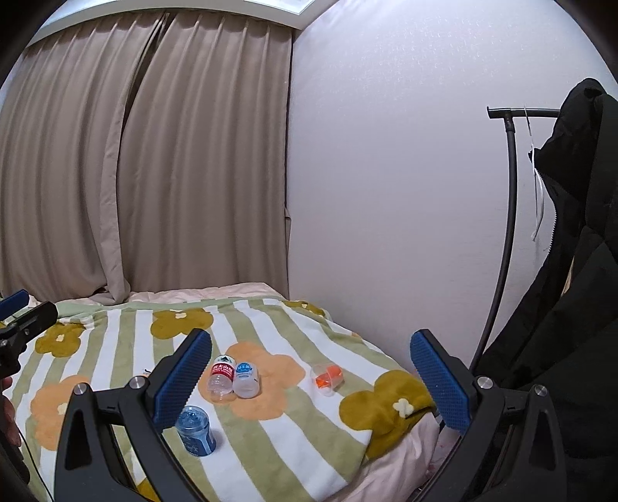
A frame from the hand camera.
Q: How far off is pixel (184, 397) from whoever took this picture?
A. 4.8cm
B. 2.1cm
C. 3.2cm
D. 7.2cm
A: D.
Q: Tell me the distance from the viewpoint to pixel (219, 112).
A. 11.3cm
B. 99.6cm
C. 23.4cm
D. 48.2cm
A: B.
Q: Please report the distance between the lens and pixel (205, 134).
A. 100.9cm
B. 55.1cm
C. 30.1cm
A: A.
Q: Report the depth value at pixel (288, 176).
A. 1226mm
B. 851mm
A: A.
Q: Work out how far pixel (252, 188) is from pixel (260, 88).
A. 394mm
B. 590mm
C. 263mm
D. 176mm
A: B.
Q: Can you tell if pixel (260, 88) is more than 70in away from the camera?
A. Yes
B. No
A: B.
